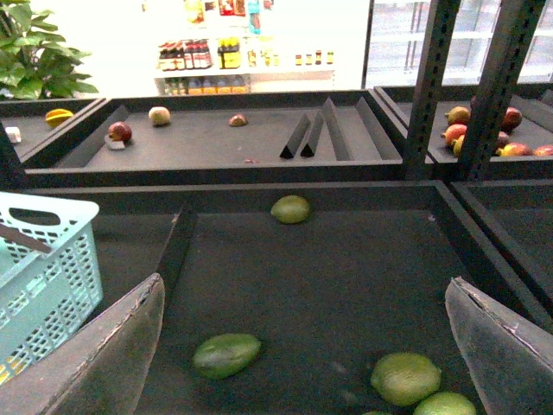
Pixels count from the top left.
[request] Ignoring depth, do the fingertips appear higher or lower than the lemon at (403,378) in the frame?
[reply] higher
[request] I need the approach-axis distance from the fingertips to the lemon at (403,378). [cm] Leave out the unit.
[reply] 19.6
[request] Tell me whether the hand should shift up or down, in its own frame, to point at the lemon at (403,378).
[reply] down
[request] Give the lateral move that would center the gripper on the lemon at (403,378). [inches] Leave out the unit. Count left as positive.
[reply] -6.0
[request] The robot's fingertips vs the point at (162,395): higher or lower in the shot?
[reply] higher
